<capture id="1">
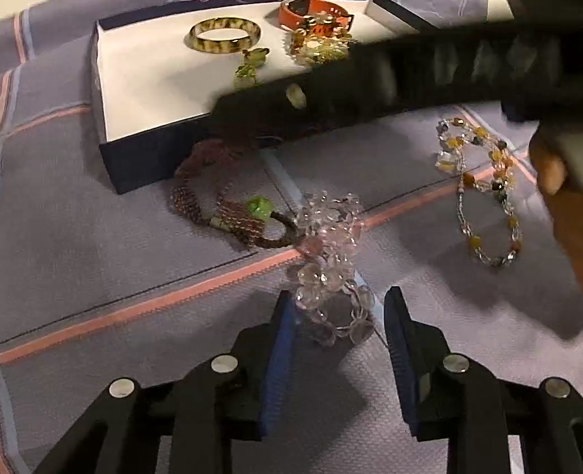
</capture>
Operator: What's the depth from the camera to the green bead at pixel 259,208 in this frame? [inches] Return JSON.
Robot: {"estimate_in": 5.9}
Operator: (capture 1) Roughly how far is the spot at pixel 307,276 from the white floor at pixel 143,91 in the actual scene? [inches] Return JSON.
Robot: {"estimate_in": 6.7}
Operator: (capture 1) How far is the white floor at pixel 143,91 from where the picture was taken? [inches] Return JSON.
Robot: {"estimate_in": 8.0}
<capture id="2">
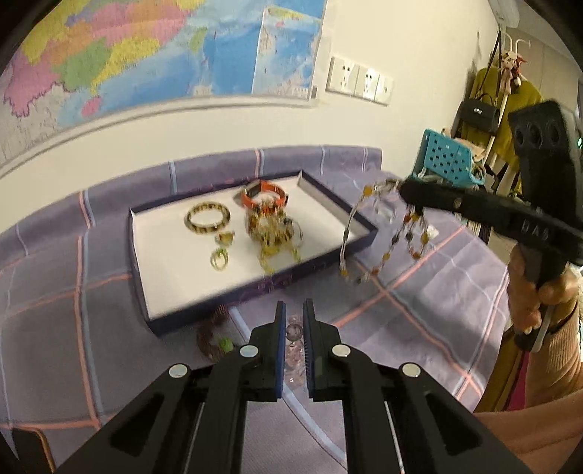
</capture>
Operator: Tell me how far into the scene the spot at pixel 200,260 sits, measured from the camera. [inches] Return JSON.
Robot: {"estimate_in": 9.8}
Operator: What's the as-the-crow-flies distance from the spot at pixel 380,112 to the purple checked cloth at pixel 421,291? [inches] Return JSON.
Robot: {"estimate_in": 21.4}
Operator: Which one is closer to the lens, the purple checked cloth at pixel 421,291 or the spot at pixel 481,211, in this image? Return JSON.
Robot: {"estimate": "spot at pixel 481,211"}
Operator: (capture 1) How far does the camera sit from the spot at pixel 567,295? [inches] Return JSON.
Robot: {"estimate_in": 5.6}
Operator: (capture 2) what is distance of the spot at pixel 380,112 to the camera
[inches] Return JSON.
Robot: {"estimate_in": 22.2}
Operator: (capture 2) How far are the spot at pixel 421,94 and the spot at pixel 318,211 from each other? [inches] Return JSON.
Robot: {"estimate_in": 27.1}
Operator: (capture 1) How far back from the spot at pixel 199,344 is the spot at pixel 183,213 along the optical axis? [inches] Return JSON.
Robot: {"estimate_in": 1.3}
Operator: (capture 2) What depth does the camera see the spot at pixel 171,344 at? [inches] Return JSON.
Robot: {"estimate_in": 6.6}
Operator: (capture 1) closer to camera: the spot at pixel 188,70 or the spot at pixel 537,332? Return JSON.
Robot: {"estimate": "spot at pixel 537,332"}
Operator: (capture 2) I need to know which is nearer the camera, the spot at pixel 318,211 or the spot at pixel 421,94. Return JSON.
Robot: {"estimate": "spot at pixel 318,211"}
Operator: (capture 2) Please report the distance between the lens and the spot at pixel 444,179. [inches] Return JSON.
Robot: {"estimate_in": 30.5}
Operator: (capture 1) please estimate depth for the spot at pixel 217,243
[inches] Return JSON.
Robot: {"estimate_in": 5.8}
